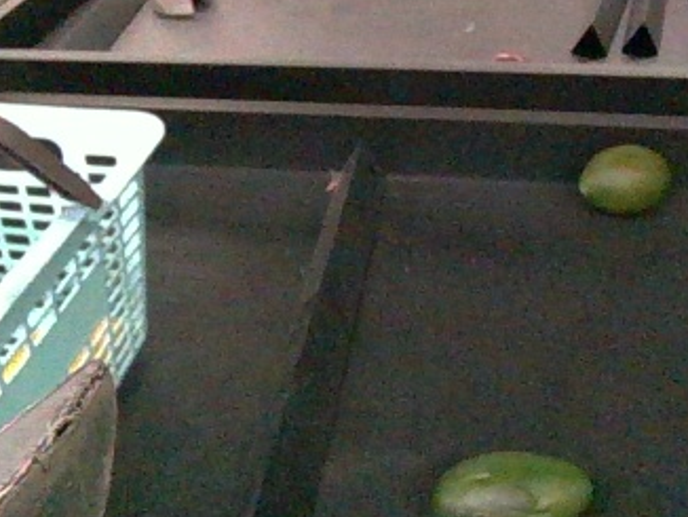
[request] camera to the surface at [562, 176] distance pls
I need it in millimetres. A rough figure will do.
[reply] 864 mm
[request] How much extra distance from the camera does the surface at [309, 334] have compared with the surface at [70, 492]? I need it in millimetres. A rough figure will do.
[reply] 522 mm
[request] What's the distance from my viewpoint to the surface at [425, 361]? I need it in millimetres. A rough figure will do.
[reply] 679 mm
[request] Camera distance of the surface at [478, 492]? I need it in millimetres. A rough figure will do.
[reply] 524 mm
